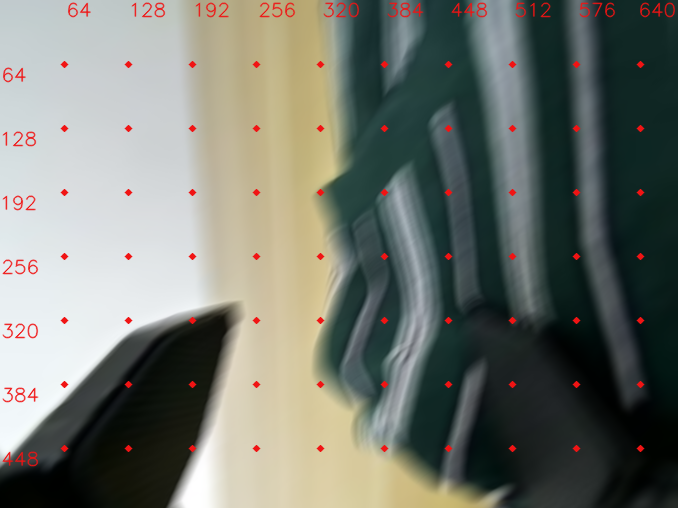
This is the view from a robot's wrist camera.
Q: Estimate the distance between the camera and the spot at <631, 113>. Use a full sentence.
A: The distance between the lens and the spot at <631, 113> is 2.2 inches.
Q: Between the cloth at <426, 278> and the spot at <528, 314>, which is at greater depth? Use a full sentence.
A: Given the cloth at <426, 278> and the spot at <528, 314>, the farther one from the lens is the cloth at <426, 278>.
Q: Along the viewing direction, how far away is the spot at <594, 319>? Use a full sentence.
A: From the viewpoint of this photo, the spot at <594, 319> is 2.6 inches away.
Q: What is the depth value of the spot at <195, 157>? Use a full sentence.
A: The z-distance from the camera to the spot at <195, 157> is 19.3 inches.
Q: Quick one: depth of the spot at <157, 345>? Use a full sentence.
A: From where the picture was taken, the spot at <157, 345> is about 2.5 inches away.
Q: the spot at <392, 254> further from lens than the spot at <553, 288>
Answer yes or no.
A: yes
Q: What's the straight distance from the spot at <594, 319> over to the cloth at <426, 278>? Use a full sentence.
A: In the real scene, the spot at <594, 319> and the cloth at <426, 278> are separated by 2.0 inches, point to point.
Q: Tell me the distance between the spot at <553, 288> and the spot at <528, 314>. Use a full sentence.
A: Going straight from the spot at <553, 288> to the spot at <528, 314> covers 0.4 inches.
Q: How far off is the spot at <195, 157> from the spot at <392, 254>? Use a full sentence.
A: The 3D distance between the spot at <392, 254> and the spot at <195, 157> comes to 17.7 inches.
